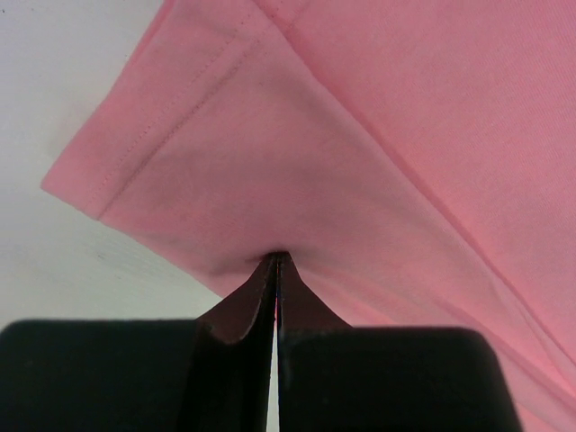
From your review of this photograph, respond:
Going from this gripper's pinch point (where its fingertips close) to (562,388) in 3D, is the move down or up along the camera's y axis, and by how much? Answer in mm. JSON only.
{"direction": "down", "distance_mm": 61}

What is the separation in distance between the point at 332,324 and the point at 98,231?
0.120 m

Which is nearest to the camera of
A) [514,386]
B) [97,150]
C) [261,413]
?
[261,413]

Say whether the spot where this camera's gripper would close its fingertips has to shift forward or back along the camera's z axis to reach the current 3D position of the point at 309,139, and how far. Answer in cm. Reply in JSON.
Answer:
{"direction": "back", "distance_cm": 2.3}

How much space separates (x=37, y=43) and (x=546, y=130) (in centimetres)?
17.0

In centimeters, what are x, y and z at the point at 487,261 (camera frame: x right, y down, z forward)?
(8.0, 1.8, 14.3)

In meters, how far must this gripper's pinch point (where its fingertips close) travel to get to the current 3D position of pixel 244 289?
0.043

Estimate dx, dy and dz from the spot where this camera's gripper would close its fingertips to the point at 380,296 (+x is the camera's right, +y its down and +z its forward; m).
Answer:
(0.047, 0.011, 0.011)

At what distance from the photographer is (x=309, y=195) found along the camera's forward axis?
13.7cm

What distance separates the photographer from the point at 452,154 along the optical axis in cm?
12.3

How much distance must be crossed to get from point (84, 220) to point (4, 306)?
8.7 centimetres

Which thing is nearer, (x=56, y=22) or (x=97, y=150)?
(x=56, y=22)

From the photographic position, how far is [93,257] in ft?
0.527

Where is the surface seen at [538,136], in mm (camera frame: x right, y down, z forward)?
(82, -28, 117)

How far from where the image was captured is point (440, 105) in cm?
11.5

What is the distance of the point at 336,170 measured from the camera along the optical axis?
0.131 meters

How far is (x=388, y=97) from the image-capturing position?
116mm

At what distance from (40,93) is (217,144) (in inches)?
2.52

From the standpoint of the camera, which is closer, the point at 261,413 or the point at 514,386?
the point at 261,413

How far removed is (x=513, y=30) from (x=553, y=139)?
3.9 centimetres

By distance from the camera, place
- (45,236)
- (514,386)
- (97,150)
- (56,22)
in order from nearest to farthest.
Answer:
(56,22) < (97,150) < (45,236) < (514,386)

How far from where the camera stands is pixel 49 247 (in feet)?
0.524

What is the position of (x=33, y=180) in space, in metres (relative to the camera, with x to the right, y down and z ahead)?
(-0.106, -0.016, 0.141)

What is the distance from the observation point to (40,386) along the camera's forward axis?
30mm

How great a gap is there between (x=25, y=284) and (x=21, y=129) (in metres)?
0.087

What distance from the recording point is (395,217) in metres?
0.137

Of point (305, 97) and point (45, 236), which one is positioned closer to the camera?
point (305, 97)
